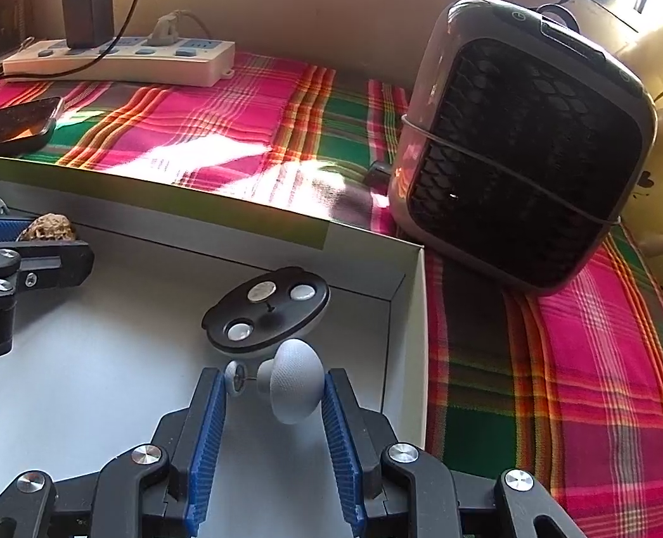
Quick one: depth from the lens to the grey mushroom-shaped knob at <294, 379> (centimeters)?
10.9
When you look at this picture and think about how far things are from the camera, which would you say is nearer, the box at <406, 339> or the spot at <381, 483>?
spot at <381, 483>
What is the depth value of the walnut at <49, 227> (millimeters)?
123
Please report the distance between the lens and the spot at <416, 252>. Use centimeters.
14.8
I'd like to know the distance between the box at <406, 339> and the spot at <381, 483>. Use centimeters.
6.8
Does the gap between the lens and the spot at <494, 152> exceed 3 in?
Yes
